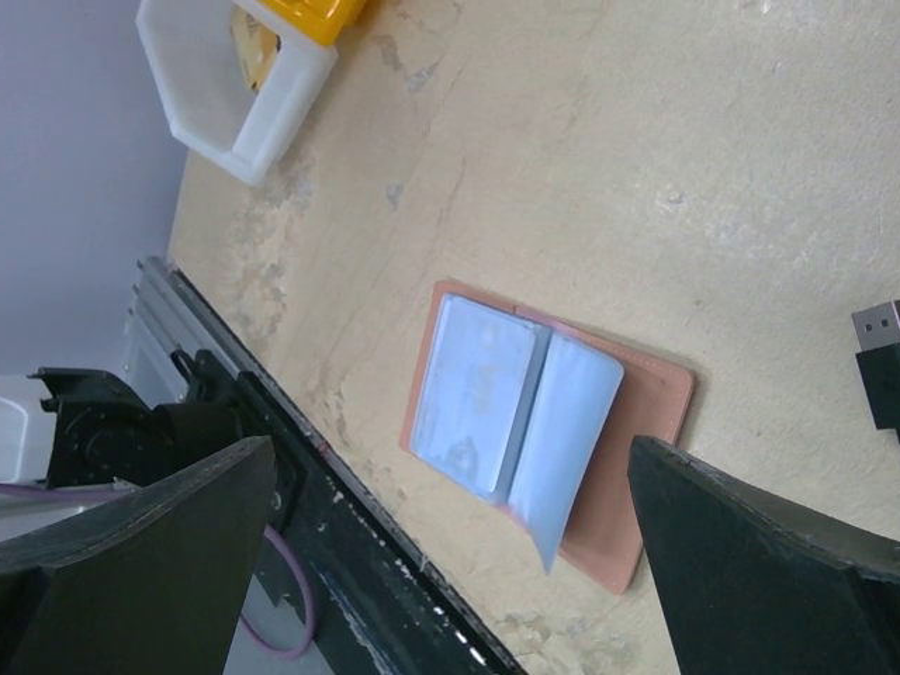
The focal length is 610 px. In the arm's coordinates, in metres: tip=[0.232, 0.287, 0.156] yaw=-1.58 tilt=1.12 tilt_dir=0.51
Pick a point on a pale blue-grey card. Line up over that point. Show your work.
Pale blue-grey card: pixel (478, 393)
Going straight down, the gripper lands at: (702, 430)
Gap right in the picture ≈ -0.111 m
Gap up in the picture ≈ 0.015 m
Picture right, in the arm's axes = (cos(yaw), sin(yaw)) = (cos(-1.58), sin(-1.58)) = (-0.009, -1.000)
Picture up, in the arm's axes = (-sin(yaw), cos(yaw)) = (1.000, -0.009)
Move = gap right × picture right + gap up × picture up = -0.111 × (-0.009, -1.000) + 0.015 × (1.000, -0.009) = (0.016, 0.111) m
Target = tip + move = (0.232, 0.287) + (0.016, 0.111) = (0.248, 0.398) m
Length of the move = √(0.016² + 0.111²) = 0.112 m
Lined up before moving (within 0.02 m)? 0.112 ≥ 0.02, so no
